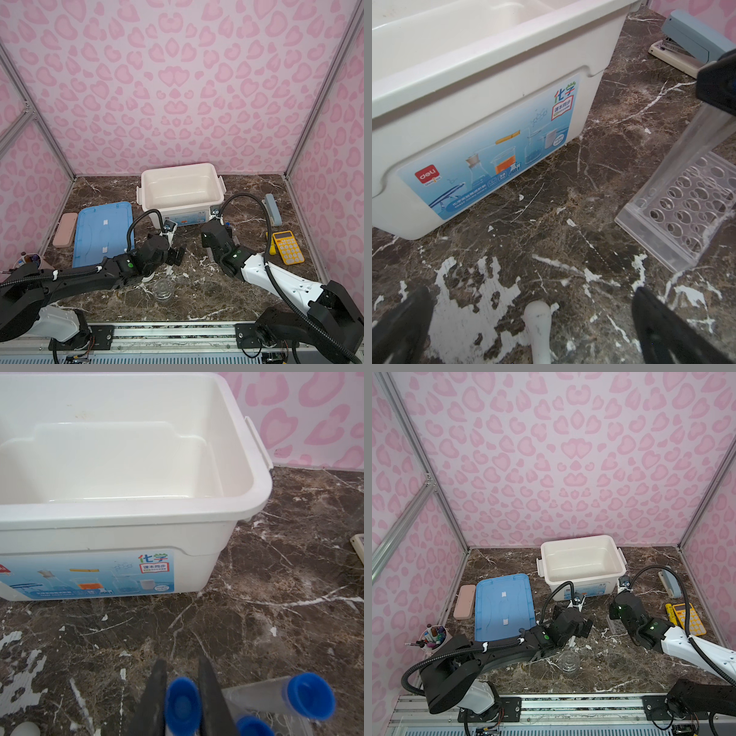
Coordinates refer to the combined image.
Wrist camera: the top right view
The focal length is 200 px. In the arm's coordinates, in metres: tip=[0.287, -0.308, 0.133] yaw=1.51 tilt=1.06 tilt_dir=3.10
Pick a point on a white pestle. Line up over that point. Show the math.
White pestle: pixel (538, 331)
Where the gripper would land: (530, 313)
Gap right in the image ≈ 0.007 m
Gap up in the image ≈ -0.013 m
Image right, in the arm's axes = (cos(yaw), sin(yaw)) = (cos(1.51), sin(1.51)) = (0.061, 0.998)
Image up, in the arm's axes = (-sin(yaw), cos(yaw)) = (-0.998, 0.061)
Move = gap right × image right + gap up × image up = 0.007 × (0.061, 0.998) + (-0.013) × (-0.998, 0.061) = (0.013, 0.006) m
New position = tip + move = (0.287, -0.308) + (0.013, 0.006) = (0.300, -0.302) m
Distance to move = √(0.013² + 0.006²) = 0.014 m
Lined up before the move (within 0.02 m)? 0.014 < 0.02, so yes
